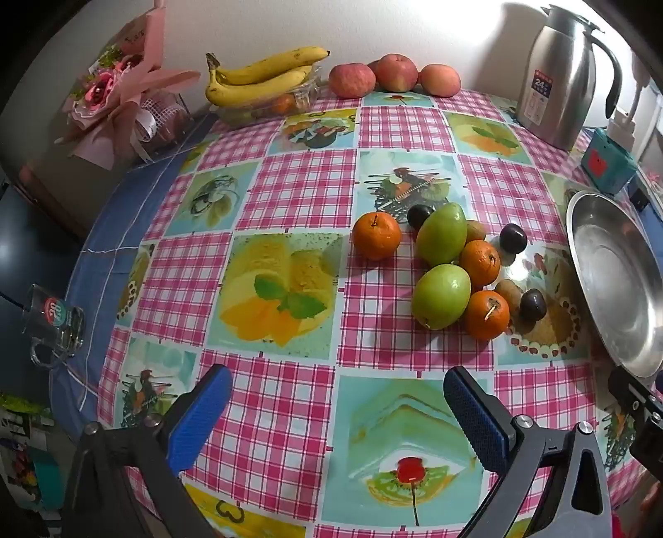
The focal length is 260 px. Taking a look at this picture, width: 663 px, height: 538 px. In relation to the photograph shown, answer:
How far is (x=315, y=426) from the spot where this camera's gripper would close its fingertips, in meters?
0.075

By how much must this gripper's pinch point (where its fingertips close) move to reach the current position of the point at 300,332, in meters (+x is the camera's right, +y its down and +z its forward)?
(-0.028, -0.002, 0.070)

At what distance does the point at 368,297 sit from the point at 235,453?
0.169 meters

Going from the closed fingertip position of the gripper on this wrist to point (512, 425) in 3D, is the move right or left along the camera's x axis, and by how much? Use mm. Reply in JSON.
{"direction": "right", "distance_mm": 58}

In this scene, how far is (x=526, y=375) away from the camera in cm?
15.6

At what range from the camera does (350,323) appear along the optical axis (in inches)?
7.79

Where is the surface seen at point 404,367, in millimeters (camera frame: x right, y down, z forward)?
(51, 56, 178)

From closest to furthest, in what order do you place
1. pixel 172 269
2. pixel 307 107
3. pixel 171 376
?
pixel 171 376 → pixel 172 269 → pixel 307 107

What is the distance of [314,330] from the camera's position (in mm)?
200

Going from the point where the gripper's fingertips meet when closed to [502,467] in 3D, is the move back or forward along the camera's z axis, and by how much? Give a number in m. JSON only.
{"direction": "back", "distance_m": 0.079}

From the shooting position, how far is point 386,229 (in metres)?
0.191

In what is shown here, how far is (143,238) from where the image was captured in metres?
0.286

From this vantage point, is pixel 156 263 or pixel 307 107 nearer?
pixel 156 263

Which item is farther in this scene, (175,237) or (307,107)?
(307,107)

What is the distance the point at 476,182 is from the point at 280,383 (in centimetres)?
28.3

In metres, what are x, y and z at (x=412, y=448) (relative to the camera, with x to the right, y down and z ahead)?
(0.054, 0.111, 0.150)

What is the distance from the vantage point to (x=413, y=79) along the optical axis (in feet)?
1.020

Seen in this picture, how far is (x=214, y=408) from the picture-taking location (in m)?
0.085

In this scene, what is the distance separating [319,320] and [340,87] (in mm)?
381

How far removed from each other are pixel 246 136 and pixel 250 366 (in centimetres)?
34.6

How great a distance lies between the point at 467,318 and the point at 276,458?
17.7cm

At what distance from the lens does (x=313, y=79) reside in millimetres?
297

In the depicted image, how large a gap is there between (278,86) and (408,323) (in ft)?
1.283

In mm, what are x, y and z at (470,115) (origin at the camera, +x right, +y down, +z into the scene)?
(214, -282, 292)

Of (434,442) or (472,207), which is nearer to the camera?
(434,442)

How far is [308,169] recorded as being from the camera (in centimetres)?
27.6

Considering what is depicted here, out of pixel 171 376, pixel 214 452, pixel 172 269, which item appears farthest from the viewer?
pixel 172 269
